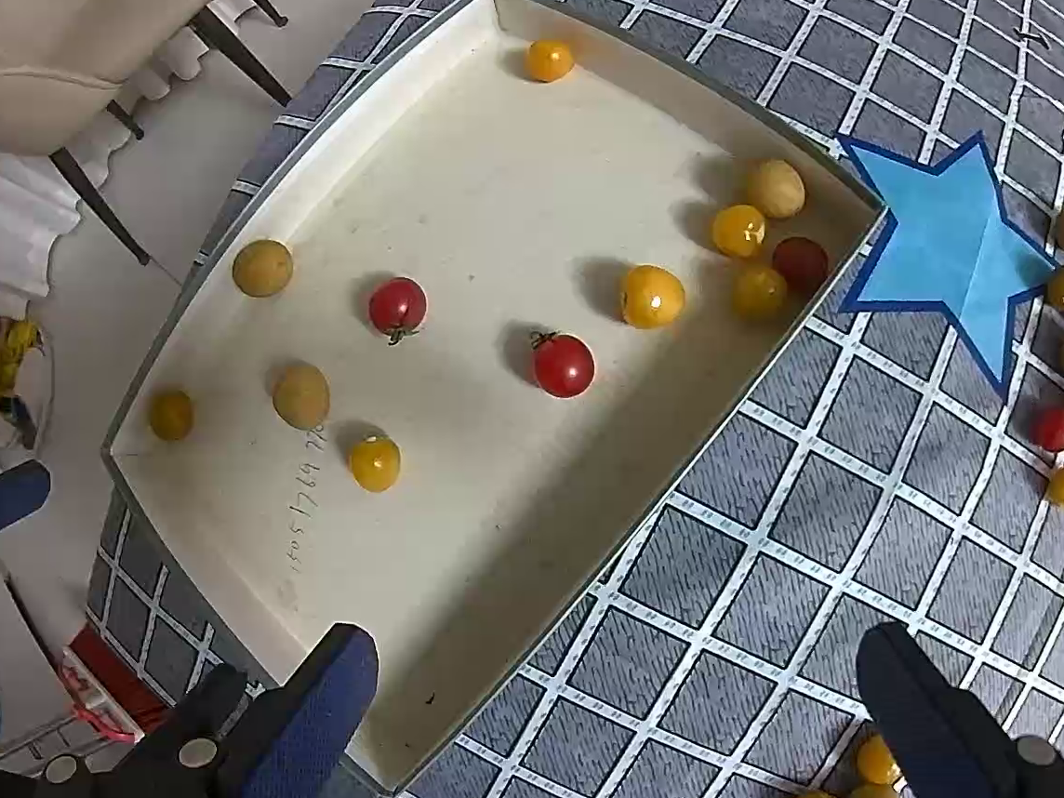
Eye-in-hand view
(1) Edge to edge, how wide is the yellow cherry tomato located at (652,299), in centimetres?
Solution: roughly 2.2 cm
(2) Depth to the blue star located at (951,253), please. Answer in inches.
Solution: roughly 8.2 in
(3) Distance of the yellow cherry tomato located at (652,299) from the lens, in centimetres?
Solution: roughly 19.3 cm
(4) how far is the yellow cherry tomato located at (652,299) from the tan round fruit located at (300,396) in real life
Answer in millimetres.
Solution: roughly 138 mm
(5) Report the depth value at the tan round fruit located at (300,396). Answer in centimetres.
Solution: roughly 19.7 cm
